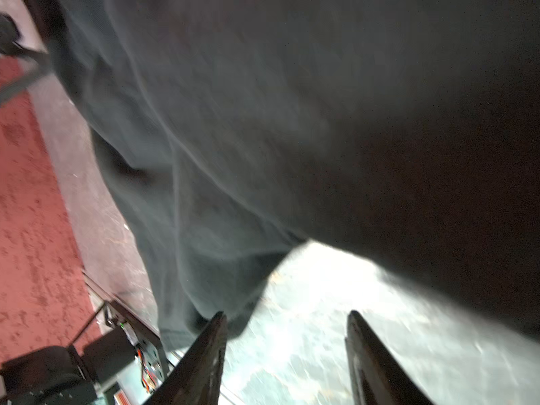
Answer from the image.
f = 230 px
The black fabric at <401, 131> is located 3.4 inches from the end effector's fingertips.
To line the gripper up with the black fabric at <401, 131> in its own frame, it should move 1.7 inches right and 2.8 inches up.
